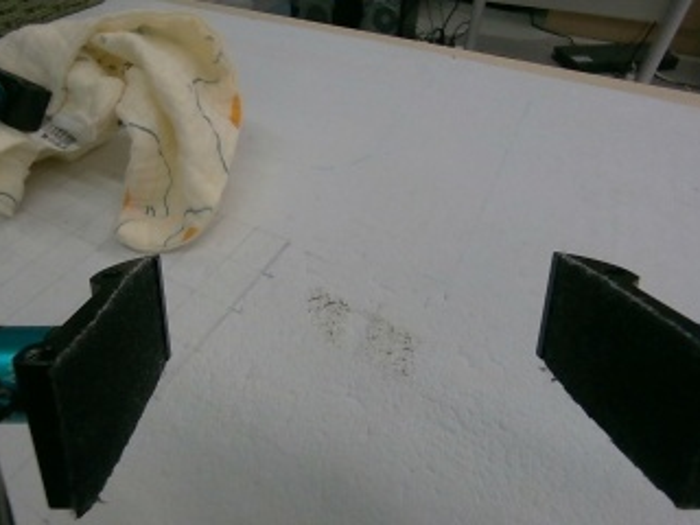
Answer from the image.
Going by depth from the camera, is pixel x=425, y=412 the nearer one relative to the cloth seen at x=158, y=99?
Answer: yes
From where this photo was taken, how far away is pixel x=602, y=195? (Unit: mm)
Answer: The camera is 268 millimeters from pixel x=602, y=195.
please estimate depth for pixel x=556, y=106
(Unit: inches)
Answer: Depth: 13.5 inches.
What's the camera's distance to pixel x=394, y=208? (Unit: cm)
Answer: About 25.0 centimeters.
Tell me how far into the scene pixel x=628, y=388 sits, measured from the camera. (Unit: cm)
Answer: About 8.1 centimeters.
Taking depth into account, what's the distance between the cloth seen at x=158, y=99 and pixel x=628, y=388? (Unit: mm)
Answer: ~223 millimeters
